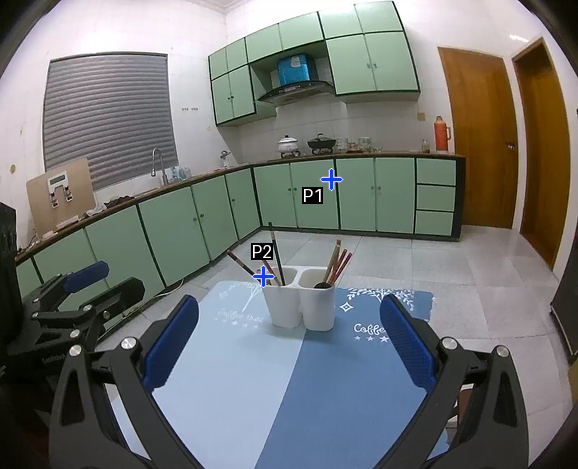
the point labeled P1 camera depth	2.0 metres
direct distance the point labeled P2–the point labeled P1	1.7 metres
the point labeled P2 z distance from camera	0.5 metres
